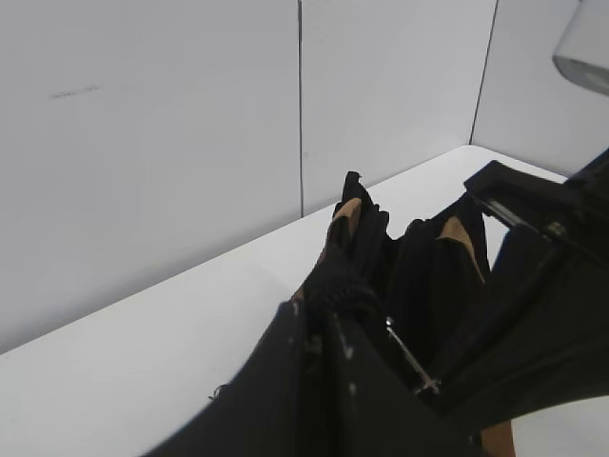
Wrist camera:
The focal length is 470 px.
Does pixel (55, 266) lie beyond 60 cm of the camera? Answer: nope
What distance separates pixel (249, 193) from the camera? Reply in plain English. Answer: Estimated at 59.8 cm.
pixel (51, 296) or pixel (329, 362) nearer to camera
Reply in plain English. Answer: The closer one is pixel (329, 362).
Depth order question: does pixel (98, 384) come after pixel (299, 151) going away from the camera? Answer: nope
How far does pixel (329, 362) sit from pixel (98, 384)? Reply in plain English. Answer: About 39.8 cm, straight-line.
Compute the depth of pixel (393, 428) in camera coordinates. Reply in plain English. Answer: Close to 6.8 cm.
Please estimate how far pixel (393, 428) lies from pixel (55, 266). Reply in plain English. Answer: Best guess: 48.2 cm.
